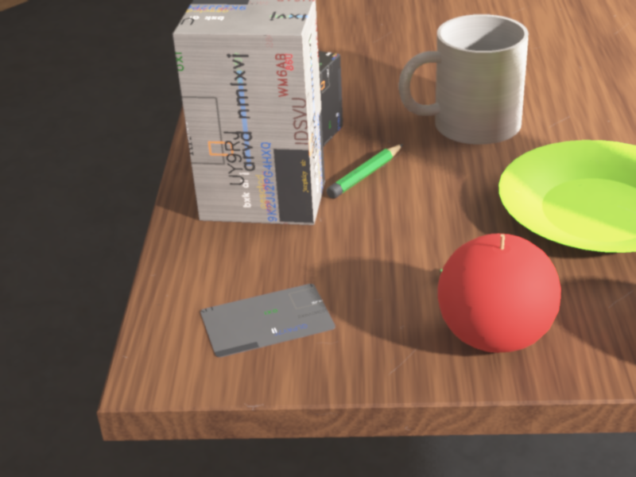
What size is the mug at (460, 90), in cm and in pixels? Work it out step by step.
Actual size ≈ 11.4 cm
Edge pixels: (457, 141), (467, 15)
Size in pixels = √((467 − 457)² + (141 − 15)²) = 126 px
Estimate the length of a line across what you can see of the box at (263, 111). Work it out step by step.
Actual size ≈ 10.8 cm
Edge pixels: (185, 116), (320, 108)
Size in pixels = √((320 − 185)² + (116 − 108)²) = 135 px
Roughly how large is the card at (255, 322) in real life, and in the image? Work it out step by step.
Actual size ≈ 8.6 cm
Edge pixels: (208, 334), (324, 305)
Size in pixels = √((324 − 208)² + (334 − 305)²) = 120 px
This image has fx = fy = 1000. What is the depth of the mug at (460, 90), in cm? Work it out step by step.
Distance from the camera = focal length × actual size / size in pixels = 1000 × 11.4 / 126 = 90.5 cm
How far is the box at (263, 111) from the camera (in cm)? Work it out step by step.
Distance from the camera = focal length × actual size / size in pixels = 1000 × 10.8 / 135 = 80.0 cm
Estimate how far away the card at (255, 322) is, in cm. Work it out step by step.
Distance from the camera = focal length × actual size / size in pixels = 1000 × 8.6 / 120 = 71.7 cm
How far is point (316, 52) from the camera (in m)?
0.777
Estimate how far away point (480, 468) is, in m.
1.524
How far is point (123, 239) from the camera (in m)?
2.059
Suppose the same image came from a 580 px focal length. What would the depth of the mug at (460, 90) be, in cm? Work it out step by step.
Distance from the camera = focal length × actual size / size in pixels = 580 × 11.4 / 126 = 52.5 cm
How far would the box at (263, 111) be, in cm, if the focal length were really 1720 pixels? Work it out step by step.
Distance from the camera = focal length × actual size / size in pixels = 1720 × 10.8 / 135 = 137.6 cm
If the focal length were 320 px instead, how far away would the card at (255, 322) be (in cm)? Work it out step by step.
Distance from the camera = focal length × actual size / size in pixels = 320 × 8.6 / 120 = 22.9 cm
